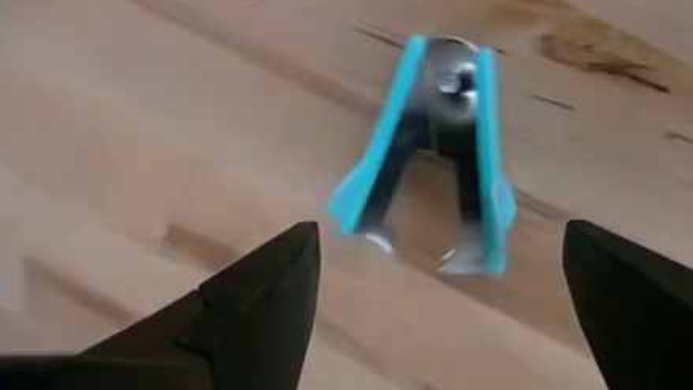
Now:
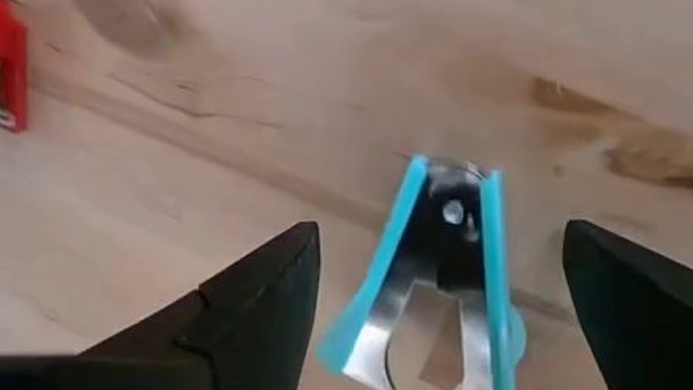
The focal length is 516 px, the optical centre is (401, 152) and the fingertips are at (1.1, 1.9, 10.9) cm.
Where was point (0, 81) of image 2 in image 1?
out of view
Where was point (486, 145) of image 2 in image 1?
[438, 24]
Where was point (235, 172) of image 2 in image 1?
[211, 40]
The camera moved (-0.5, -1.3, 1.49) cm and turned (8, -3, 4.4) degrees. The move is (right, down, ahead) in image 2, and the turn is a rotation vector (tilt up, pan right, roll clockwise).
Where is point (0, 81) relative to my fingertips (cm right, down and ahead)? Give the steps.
Match in image 1: out of view, so can't triangulate
Estimated depth ≈ 13.9 cm
Right of the camera ≈ -11.0 cm
Down from the camera ≈ -1.9 cm
From the fingertips = (right, down, depth) − fingertips = (-11.0, -1.9, 13.9) − (1.1, 1.9, 10.9) = (-12.1, -3.8, 3.0) cm
Would the fingertips close on that exact spot? no
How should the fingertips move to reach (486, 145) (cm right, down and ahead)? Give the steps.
Match in image 1: (438, 24)
Lens distortion: small
Without the rotation = (438, 24) rotated by (-8, 3, -4.4) degrees = (457, 95)
Disparity in y = 95 − 145 = -50 px
Pixels from centre = 95 − 152 = -57 px
Depth = (focal length × move down − pixels from centre × move ahead) / disparity = (516 × (-1.3) − (-57) × 1.49) / (-50) = (-670.8 − (-84.93)) / (-50) = -585.87 / (-50) = 11.7 cm
Right of the camera = (x − centre x) × depth / focal length = (486 − 401) × 11.7 / 516 = 1.9 cm
Down from the camera = (y − centre y) × depth / focal length = (145 − 152) × 11.7 / 516 = -0.2 cm
From the fingertips = (right, down, depth) − fingertips = (1.9, -0.2, 11.7) − (1.1, 1.9, 10.9) = (0.8, -2.1, 0.8) cm
Would the fingertips close on that exact spot? maybe
